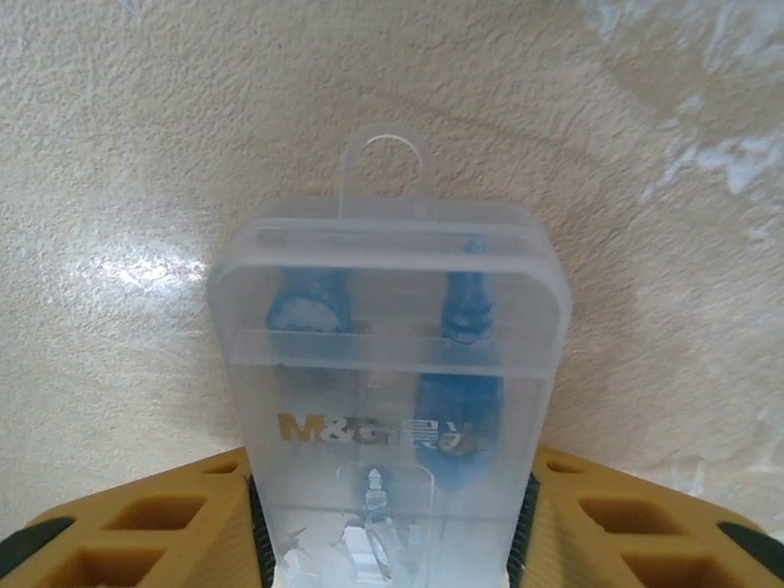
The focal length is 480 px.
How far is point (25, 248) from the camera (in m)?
0.071
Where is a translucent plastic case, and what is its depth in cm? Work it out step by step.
Pixel: (390, 368)
Opposite edges: (223, 358), (559, 358)
Size in the image = 559 - 223 = 336 px
Real size: about 4.1 cm
Distance = focal length * real size / size in the image = 480 * 4.1 / 336 = 5.9 cm
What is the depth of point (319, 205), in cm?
6.2
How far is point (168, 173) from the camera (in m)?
0.063
